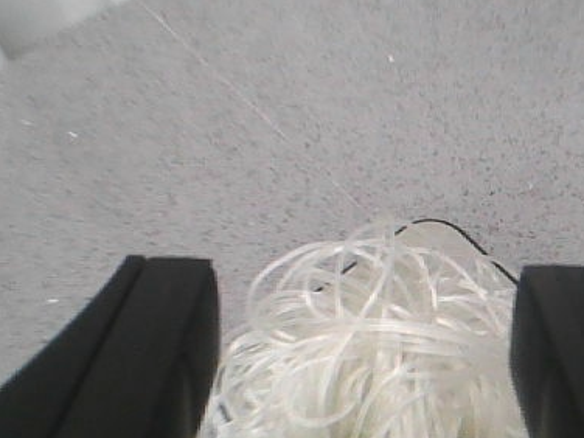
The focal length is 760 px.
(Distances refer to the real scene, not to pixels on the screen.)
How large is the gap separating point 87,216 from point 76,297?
53mm

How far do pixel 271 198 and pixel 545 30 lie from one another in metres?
0.21

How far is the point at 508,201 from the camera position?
40.9 cm

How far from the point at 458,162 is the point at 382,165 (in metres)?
0.04

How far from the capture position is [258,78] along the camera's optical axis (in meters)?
0.50

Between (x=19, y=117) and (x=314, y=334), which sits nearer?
(x=314, y=334)

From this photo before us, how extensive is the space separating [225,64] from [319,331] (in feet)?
0.99

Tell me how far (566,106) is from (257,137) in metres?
0.19

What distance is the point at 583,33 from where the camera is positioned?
18.65 inches

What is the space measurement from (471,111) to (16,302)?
0.905ft

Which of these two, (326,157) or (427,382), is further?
(326,157)

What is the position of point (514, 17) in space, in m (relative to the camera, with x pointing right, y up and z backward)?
(0.150, 0.135, -0.494)

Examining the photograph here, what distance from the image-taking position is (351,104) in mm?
473

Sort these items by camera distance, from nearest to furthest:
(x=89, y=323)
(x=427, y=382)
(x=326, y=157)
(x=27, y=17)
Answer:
(x=89, y=323) < (x=427, y=382) < (x=326, y=157) < (x=27, y=17)

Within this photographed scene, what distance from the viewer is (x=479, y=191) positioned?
0.42m

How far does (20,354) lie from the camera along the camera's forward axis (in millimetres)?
411

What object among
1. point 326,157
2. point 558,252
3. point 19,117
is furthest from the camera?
point 19,117

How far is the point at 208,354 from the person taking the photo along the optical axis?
0.367 ft

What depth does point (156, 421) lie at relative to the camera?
3.40 inches

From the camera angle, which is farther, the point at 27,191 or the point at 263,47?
the point at 263,47

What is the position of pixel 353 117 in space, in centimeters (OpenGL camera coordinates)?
(3.8, 6.3, -46.6)

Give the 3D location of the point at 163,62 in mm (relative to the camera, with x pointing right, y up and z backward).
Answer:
(-87, 107, -525)

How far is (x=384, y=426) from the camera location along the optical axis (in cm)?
23.9
